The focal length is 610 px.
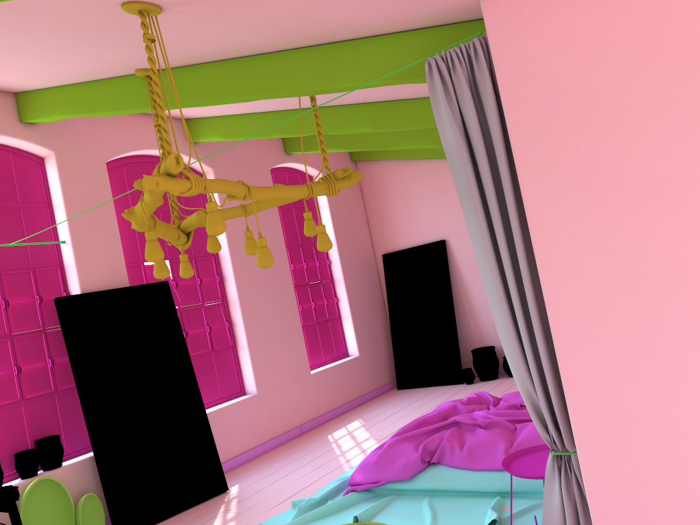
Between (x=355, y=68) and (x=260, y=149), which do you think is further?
(x=260, y=149)

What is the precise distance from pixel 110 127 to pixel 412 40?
419 cm

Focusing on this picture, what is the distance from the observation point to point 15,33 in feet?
11.8

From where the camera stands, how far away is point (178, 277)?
7.05 meters

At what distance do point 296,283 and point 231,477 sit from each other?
3.05 metres

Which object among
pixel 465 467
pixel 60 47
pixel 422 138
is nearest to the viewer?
pixel 60 47

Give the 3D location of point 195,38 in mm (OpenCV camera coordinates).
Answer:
(-920, -1333, 3632)

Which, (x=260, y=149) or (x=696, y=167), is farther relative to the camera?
(x=260, y=149)

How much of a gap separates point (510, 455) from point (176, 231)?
272 cm

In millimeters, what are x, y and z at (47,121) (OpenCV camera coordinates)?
(-2770, -1286, 5577)

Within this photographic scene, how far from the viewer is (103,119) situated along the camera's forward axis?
20.9 feet

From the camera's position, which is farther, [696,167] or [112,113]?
[112,113]

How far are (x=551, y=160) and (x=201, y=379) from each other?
5.39 m

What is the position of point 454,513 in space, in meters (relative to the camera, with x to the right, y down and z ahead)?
(0.75, 1.80, 4.34)

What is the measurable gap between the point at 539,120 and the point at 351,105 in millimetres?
3503

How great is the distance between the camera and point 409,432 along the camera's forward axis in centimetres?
536

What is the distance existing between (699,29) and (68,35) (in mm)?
3294

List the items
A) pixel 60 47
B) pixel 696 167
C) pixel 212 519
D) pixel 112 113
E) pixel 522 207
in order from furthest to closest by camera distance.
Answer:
pixel 212 519
pixel 112 113
pixel 60 47
pixel 522 207
pixel 696 167

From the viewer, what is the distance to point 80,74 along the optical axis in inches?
187

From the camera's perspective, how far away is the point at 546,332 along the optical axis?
2.99m

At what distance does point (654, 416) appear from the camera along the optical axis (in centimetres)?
254

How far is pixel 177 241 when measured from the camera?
4372 millimetres

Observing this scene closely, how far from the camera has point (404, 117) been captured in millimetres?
5678
